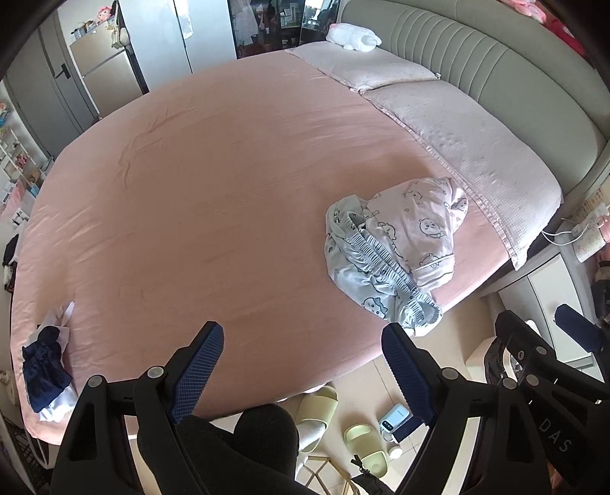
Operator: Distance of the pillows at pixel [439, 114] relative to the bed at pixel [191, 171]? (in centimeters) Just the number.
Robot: 69.9
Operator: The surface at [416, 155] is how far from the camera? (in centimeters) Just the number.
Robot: 47.9
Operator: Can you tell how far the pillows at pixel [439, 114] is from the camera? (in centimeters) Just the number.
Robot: 51.5
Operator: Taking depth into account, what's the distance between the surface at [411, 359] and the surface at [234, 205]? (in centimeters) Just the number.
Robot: 40.6
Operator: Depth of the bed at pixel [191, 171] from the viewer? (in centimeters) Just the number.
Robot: 47.0
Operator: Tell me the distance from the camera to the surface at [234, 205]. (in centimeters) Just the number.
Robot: 42.2
